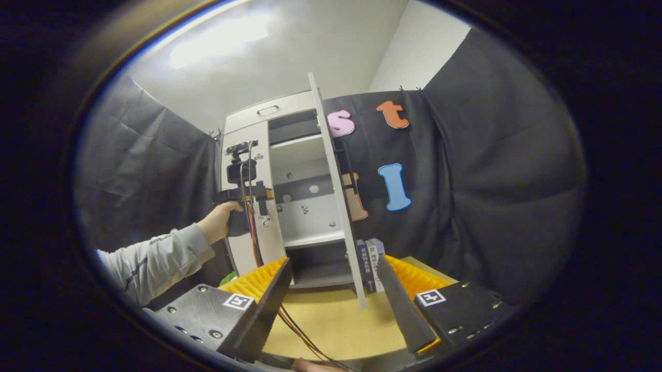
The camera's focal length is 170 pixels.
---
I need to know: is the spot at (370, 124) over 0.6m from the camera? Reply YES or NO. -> YES
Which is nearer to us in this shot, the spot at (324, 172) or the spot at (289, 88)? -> spot at (324, 172)
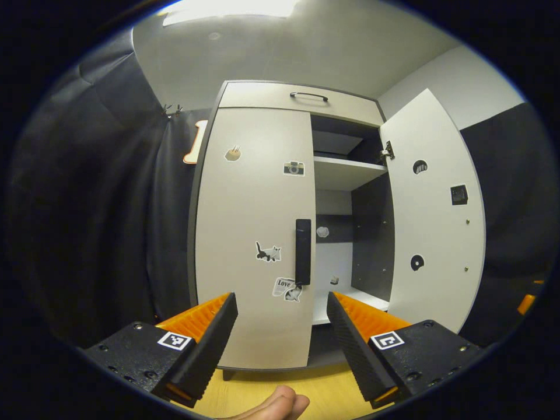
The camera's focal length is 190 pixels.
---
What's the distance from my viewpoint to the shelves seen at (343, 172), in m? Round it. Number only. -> 0.50
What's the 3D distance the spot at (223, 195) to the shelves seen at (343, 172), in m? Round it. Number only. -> 0.34
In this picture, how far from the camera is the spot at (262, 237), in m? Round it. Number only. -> 0.36
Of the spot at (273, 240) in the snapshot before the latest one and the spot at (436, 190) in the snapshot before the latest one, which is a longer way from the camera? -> spot at (436, 190) in the snapshot before the latest one
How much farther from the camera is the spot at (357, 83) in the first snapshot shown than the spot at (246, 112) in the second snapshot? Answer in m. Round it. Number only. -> 1.79
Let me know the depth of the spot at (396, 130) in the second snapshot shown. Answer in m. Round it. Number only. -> 0.39
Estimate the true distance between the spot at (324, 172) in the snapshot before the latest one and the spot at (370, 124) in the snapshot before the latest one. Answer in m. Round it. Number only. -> 0.51
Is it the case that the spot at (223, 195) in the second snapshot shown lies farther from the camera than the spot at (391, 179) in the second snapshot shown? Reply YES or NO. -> NO
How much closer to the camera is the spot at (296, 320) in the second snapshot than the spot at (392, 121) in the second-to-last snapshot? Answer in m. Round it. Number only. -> 0.65
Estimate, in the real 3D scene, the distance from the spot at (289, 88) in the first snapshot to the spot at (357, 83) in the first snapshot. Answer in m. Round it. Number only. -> 1.11
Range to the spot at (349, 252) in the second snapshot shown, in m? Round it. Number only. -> 0.67
